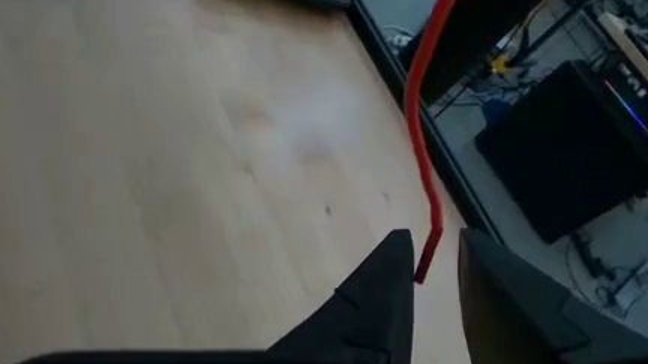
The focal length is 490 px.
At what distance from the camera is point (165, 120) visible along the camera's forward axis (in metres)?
0.350

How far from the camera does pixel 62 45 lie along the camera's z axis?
0.338 metres

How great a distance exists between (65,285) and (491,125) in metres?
2.127

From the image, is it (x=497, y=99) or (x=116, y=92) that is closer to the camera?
(x=116, y=92)

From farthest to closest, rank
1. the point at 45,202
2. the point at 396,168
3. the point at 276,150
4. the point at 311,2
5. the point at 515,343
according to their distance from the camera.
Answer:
the point at 311,2 > the point at 396,168 > the point at 276,150 > the point at 45,202 > the point at 515,343

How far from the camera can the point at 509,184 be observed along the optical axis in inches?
85.16

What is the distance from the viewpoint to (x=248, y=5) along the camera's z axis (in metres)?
0.476

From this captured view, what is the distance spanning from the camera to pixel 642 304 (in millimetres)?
2230

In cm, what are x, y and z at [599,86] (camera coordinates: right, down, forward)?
(118.1, -41.2, 193.8)

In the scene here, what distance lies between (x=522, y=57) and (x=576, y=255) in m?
1.141

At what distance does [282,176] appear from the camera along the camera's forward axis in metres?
0.382

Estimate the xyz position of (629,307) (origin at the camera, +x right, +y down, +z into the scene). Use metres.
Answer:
(1.445, 0.602, 2.148)

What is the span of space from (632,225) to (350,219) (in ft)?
9.672

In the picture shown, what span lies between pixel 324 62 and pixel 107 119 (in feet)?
0.768

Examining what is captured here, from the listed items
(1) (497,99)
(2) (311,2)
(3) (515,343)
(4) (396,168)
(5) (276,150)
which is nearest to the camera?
(3) (515,343)

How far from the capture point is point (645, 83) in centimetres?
209.3

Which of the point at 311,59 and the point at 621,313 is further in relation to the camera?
the point at 621,313

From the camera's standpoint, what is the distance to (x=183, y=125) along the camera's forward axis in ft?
1.170

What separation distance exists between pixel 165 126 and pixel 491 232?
30.5cm

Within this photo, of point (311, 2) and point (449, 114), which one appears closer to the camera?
point (311, 2)

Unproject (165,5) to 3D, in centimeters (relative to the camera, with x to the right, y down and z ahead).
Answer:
(-12.8, -14.6, 41.3)

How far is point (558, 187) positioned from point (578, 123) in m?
0.296

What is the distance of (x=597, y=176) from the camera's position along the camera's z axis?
6.154 ft
